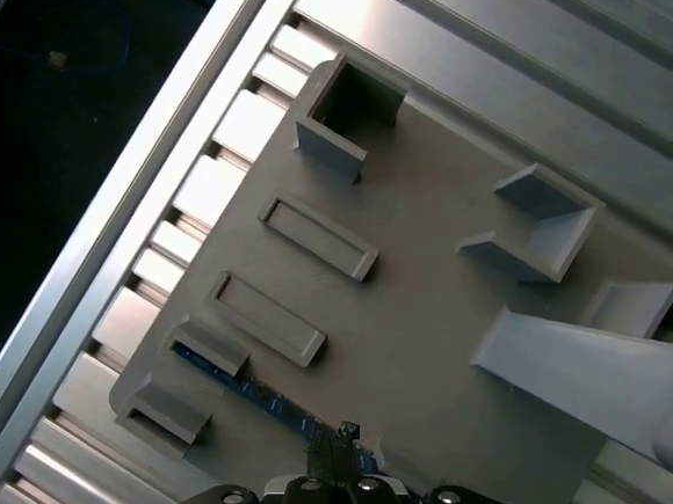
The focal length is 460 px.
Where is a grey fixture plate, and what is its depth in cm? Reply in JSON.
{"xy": [390, 371], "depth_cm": 22.3}
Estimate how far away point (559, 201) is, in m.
0.192
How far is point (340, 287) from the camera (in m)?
0.224
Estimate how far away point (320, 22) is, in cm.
23.5
